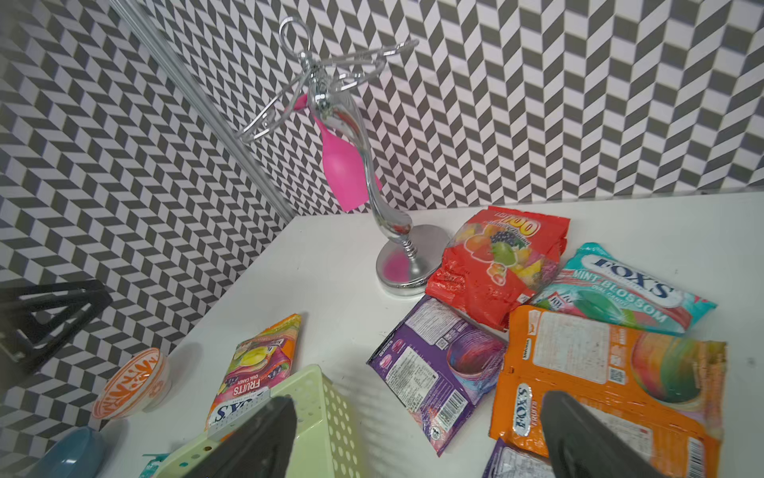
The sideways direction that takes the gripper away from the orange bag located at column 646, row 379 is left.
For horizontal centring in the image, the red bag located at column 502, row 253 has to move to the left.
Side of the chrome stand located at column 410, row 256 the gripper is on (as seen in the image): left
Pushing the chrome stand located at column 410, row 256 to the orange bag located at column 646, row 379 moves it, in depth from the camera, closer
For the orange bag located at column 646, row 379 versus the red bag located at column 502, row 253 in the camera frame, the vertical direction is down.
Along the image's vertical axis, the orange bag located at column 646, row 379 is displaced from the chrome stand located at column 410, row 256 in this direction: down.
